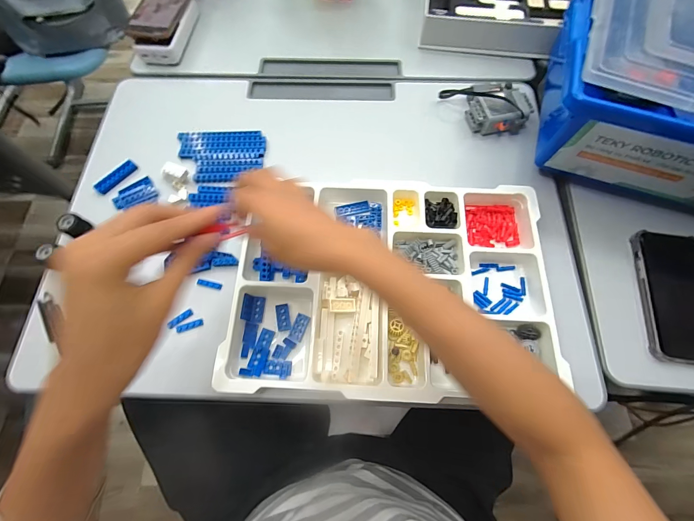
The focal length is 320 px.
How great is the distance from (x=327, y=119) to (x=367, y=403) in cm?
48.4

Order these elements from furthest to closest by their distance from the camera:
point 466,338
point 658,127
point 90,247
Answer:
1. point 658,127
2. point 466,338
3. point 90,247

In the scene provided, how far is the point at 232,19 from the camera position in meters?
0.577

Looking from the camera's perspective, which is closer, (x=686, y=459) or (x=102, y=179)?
(x=102, y=179)

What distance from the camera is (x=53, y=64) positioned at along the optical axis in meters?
0.915

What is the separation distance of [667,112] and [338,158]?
38.4cm

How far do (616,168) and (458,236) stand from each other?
221 millimetres

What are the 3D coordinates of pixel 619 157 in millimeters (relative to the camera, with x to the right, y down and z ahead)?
(329, -124, 389)

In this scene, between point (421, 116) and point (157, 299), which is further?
point (421, 116)

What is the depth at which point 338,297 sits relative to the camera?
387 mm

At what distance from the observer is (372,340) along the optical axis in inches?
14.54

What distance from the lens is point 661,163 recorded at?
14.98 inches

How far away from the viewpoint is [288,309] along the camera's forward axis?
0.389 metres

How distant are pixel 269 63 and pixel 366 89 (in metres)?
0.177

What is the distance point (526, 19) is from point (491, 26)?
5.1 centimetres

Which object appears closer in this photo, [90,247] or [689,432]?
[90,247]

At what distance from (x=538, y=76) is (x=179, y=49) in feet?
1.957

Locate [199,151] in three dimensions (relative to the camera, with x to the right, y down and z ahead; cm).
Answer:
(-21.8, -15.9, 46.2)

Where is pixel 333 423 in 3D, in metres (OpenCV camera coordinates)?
(-0.024, 0.282, 0.546)

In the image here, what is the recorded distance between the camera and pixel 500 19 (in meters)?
0.513

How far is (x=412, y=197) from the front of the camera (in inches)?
16.62

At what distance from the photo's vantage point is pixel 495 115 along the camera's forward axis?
0.460 meters

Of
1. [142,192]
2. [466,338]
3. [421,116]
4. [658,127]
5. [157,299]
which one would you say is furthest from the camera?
[421,116]
